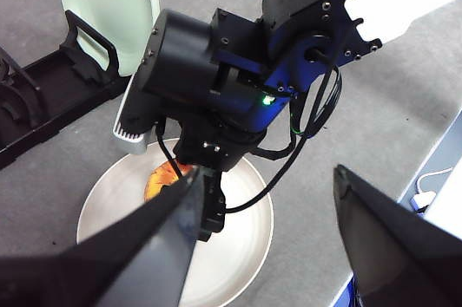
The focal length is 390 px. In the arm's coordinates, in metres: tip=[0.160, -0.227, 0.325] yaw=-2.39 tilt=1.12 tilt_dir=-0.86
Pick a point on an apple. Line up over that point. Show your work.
Apple: at (163, 177)
Spot straight below the gripper: below the picture
Gap right in the picture ≈ -0.090 m
Gap up in the picture ≈ 0.165 m
Picture right, in the arm's axes = (cos(yaw), sin(yaw)) = (cos(-2.39), sin(-2.39)) = (-0.731, -0.683)
Picture up, in the arm's axes = (-sin(yaw), cos(yaw)) = (0.683, -0.731)
Move = gap right × picture right + gap up × picture up = -0.090 × (-0.731, -0.683) + 0.165 × (0.683, -0.731) = (0.178, -0.059) m
Target = tip + move = (0.160, -0.227) + (0.178, -0.059) = (0.338, -0.286) m
Distance to move = √(0.178² + (-0.059)²) = 0.188 m
Lined up already (within 0.02 m)? 0.188 ≥ 0.02, so no
